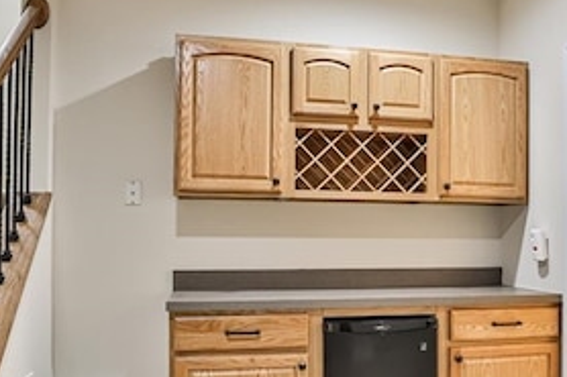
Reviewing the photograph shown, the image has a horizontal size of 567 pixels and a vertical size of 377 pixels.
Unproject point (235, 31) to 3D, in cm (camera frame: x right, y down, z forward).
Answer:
(-24, -82, 340)

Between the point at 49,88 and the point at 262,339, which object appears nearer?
the point at 262,339

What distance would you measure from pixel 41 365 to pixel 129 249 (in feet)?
2.26

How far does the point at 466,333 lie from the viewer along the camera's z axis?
2.76 m

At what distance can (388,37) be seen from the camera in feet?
11.5

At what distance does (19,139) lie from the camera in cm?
286

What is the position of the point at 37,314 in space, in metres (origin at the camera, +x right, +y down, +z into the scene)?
(-1.10, 0.58, 2.83)

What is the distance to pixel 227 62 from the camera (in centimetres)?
303

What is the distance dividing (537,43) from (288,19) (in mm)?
1336

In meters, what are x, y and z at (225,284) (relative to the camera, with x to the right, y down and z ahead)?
(-0.30, 0.52, 3.25)

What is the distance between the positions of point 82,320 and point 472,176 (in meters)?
2.14

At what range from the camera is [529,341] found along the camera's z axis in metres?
2.81

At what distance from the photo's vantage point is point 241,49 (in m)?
3.05

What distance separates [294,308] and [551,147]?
5.05ft

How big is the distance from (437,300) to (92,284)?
1735 millimetres

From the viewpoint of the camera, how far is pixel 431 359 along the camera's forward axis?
2700 mm

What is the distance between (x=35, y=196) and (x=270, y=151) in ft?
3.66

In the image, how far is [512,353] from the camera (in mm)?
2787

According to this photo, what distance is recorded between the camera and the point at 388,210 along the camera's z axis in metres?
3.42

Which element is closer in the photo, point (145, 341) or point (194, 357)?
point (194, 357)

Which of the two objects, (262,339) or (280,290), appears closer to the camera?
(262,339)
